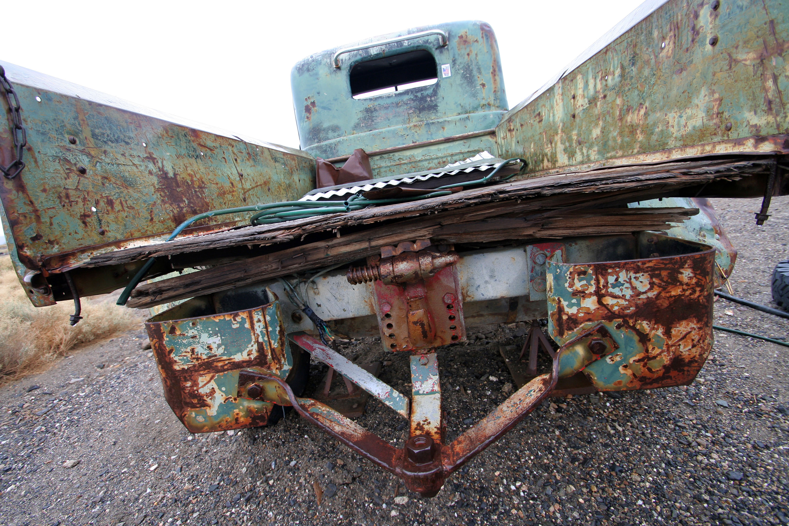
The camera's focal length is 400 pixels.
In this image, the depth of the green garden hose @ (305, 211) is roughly 1.01 metres.
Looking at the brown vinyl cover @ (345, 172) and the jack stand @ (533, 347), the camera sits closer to the jack stand.
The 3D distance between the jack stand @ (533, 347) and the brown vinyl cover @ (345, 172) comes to 1.06 metres.
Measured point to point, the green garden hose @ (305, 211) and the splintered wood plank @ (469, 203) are 0.44 metres apart.
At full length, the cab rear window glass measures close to 0.57 metres.
